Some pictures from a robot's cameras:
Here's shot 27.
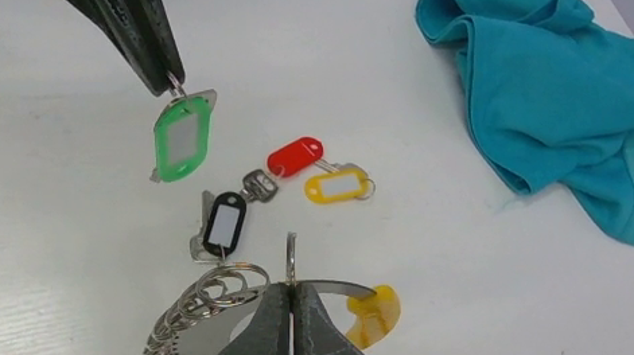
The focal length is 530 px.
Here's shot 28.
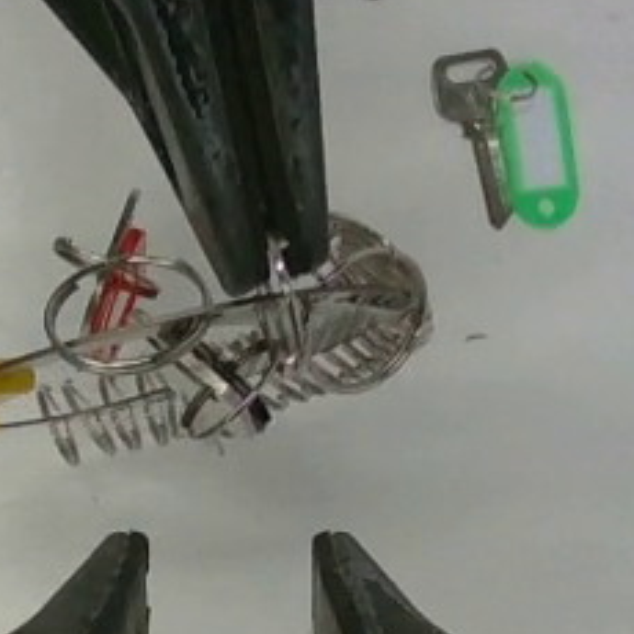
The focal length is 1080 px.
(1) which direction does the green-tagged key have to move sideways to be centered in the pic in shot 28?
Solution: Left.
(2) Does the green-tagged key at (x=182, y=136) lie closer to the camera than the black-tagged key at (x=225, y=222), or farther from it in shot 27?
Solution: Closer.
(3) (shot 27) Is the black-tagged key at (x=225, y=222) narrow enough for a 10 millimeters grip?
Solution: No.
